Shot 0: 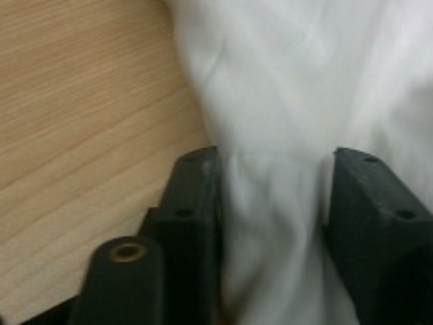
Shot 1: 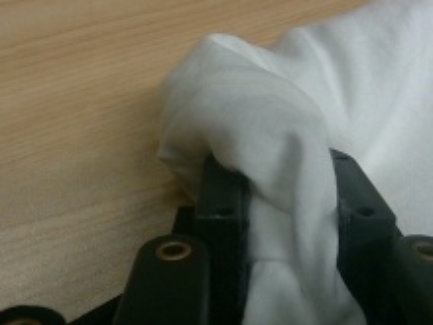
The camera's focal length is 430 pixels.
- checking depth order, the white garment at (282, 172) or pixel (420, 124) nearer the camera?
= white garment at (282, 172)
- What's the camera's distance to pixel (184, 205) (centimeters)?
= 9.9
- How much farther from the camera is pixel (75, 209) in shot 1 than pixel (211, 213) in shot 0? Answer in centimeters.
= 2.6
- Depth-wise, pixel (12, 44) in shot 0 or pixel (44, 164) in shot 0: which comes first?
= pixel (44, 164) in shot 0
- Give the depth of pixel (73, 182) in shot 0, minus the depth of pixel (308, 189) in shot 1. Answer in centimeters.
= 4.2
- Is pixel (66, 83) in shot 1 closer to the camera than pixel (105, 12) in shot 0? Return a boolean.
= True
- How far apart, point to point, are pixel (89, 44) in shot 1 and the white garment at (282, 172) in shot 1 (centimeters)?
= 8.1
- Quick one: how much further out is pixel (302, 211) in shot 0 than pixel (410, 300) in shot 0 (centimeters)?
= 2.7
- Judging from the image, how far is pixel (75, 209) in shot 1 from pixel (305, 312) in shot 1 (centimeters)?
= 6.1
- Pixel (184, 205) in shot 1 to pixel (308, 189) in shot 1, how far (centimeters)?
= 3.1
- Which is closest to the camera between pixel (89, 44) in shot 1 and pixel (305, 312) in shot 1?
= pixel (305, 312) in shot 1
